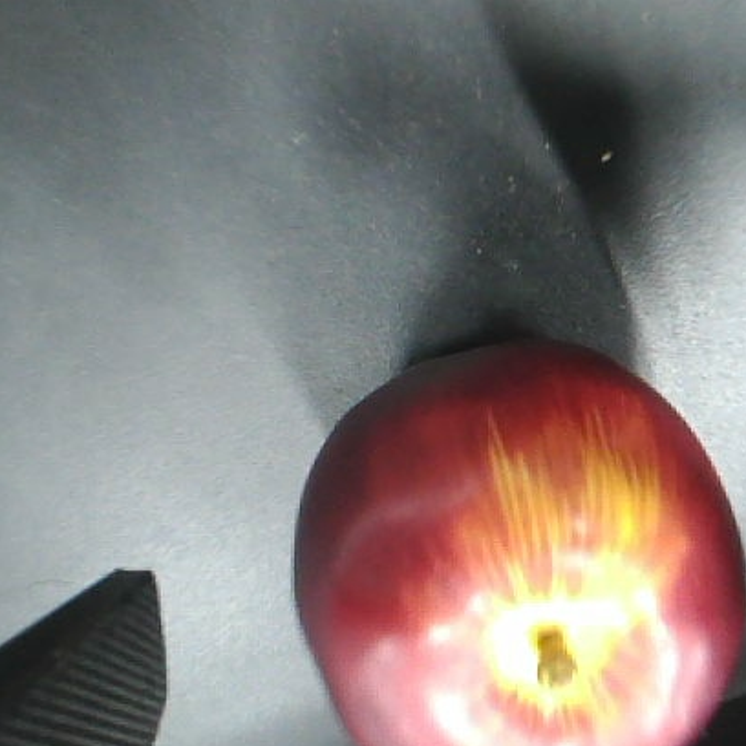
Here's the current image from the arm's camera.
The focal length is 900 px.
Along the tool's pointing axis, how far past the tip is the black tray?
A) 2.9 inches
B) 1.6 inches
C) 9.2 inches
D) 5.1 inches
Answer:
A
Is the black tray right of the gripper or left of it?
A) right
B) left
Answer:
B
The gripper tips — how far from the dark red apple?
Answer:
0.3 inches
